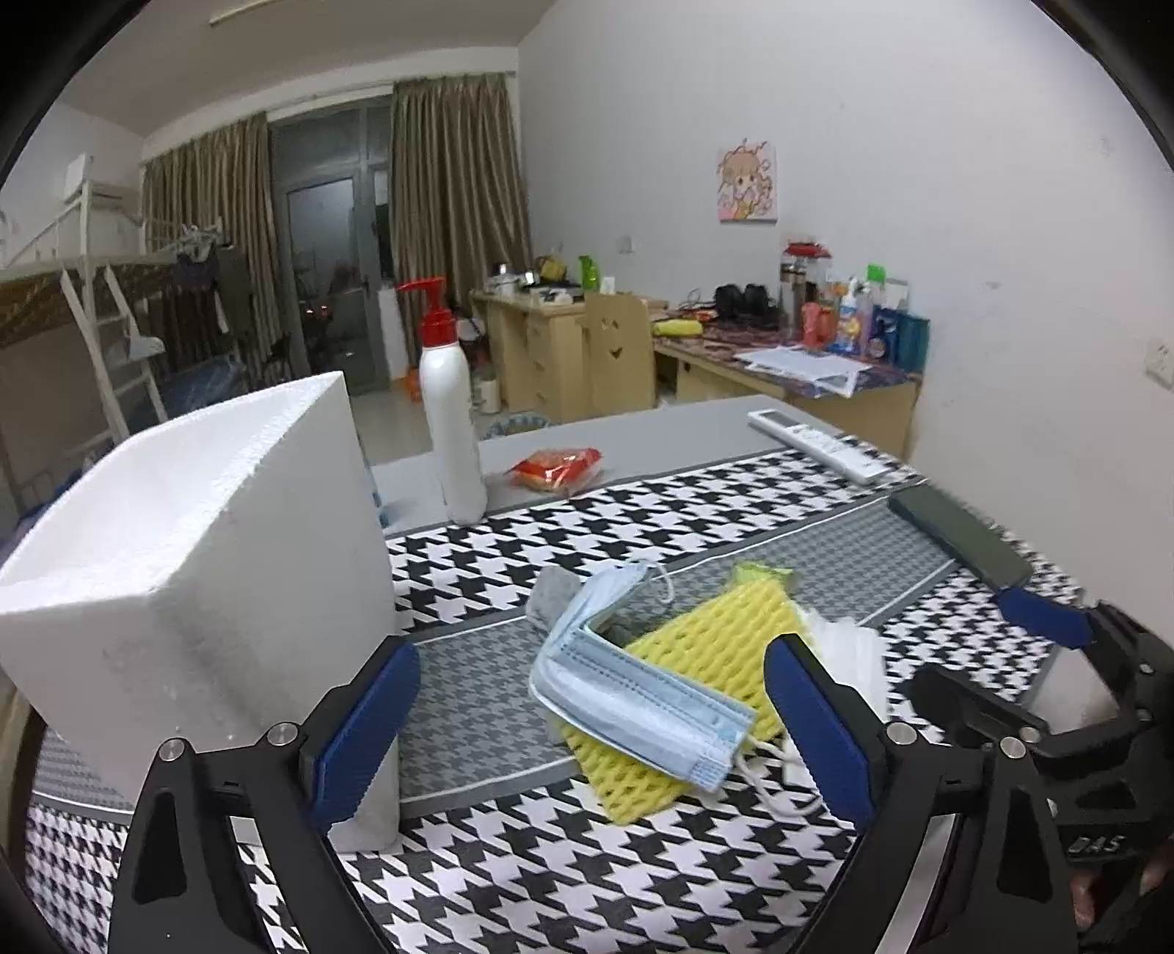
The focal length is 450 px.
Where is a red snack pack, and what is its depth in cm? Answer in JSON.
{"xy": [557, 470], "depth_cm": 40.4}
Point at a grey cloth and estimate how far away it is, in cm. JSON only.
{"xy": [557, 594], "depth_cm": 26.4}
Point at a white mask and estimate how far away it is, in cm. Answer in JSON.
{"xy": [843, 653], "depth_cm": 21.8}
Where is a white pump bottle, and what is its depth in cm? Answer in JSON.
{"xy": [451, 426], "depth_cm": 32.4}
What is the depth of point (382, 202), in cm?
277.1
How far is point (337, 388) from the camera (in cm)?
19.4
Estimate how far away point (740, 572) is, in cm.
25.3
